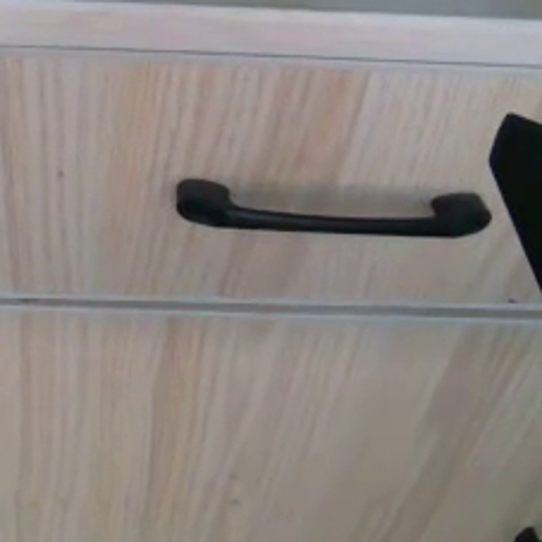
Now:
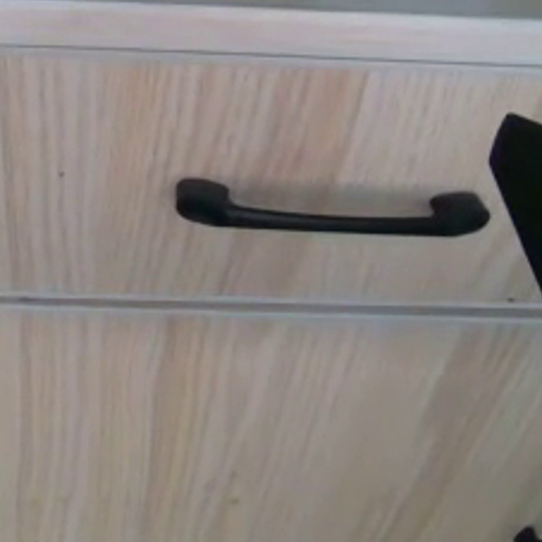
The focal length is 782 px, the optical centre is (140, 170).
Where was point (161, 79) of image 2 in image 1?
[161, 80]
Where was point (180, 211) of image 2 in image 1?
[180, 212]
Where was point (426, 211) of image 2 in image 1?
[427, 212]
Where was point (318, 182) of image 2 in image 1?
[319, 183]
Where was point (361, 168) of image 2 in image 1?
[362, 169]
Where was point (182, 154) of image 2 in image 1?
[182, 154]
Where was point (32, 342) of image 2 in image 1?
[31, 343]
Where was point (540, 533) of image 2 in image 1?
[541, 534]
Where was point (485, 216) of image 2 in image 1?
[487, 216]
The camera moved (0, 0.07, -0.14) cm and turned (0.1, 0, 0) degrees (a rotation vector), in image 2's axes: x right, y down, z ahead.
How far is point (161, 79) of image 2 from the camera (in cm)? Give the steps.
Match in image 1: (161, 80)
Lens distortion: small
Without the rotation = (161, 80) rotated by (-0.1, 0, 0) degrees = (161, 81)
Shift in y = 81 - 79 = 2 px, too small to triangulate
Depth ≈ 28.3 cm
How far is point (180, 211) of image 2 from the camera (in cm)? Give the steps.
Match in image 1: (180, 212)
Lens distortion: small
Without the rotation = (180, 212) rotated by (-0.1, 0, 0) degrees = (180, 213)
Shift in y = 213 - 211 = 2 px, too small to triangulate
Depth ≈ 31.1 cm
